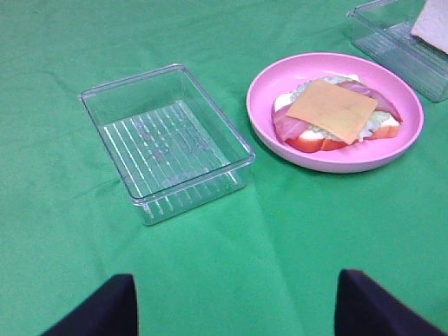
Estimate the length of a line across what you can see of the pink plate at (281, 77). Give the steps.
Real size ≈ 20.8 cm
Opposite edges: (248, 112), (423, 112)
Size in the image = 423 - 248 = 175 px
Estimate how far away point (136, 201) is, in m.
0.400
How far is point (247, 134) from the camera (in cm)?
53.1
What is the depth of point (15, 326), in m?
0.370
